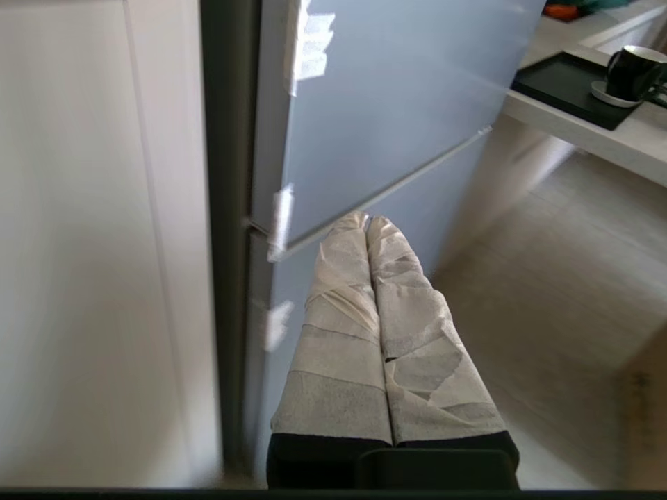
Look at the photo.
1. how about the spot at [58, 143], is it farther than 0.76 m from the camera
(Y/N)
N
2. Estimate how far from the lens the spot at [476, 274] is. I need it in m.
1.760
3. Need to know how much deeper the spot at [633, 61] is than the spot at [80, 63]. I need it in m.
0.596
4. camera to the spot at [201, 233] distance pls
I need it in m.
0.553
5. Compute the norm of the vector from the spot at [58, 143] to the spot at [542, 387]. I need it in m.
1.473
